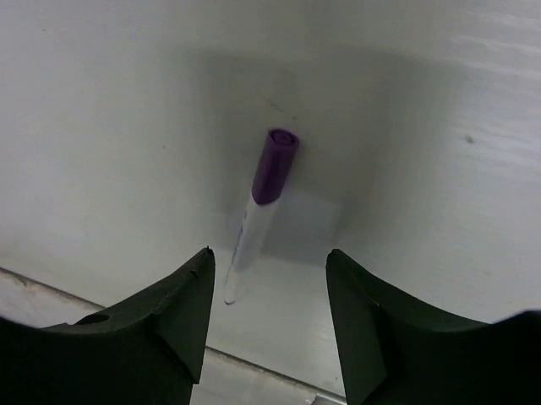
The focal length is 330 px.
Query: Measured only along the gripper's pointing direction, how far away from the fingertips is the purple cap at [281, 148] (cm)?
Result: 1.0
